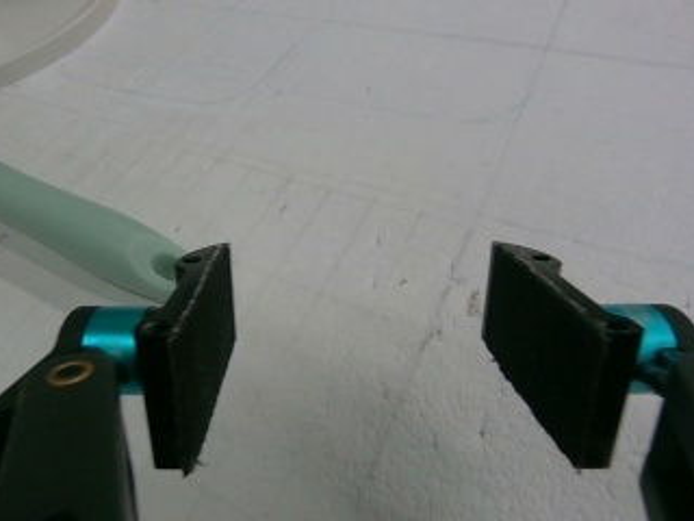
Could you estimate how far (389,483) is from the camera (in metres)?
0.129

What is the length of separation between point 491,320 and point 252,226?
0.112 m

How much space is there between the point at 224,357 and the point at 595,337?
64 millimetres

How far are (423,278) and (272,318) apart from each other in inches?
2.17

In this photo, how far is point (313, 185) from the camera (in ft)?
0.661

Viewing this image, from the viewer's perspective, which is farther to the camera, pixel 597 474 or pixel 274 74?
pixel 274 74

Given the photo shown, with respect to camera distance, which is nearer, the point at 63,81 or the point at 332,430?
the point at 332,430

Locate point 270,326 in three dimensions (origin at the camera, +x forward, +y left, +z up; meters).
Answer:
(0.161, 0.027, -0.023)

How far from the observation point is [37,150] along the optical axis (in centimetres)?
23.3

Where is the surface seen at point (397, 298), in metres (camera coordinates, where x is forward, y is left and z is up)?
(0.165, -0.017, -0.013)

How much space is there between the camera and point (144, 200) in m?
0.204

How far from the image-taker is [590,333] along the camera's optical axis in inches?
2.87

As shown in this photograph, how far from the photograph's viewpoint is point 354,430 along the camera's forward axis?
0.454 ft

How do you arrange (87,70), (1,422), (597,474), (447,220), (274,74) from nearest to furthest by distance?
1. (1,422)
2. (597,474)
3. (447,220)
4. (274,74)
5. (87,70)

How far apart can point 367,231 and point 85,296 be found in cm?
11.1

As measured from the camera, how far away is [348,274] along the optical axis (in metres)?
0.172

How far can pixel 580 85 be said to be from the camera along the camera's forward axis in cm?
23.0

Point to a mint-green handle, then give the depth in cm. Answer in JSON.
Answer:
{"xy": [63, 224], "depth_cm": 16.8}
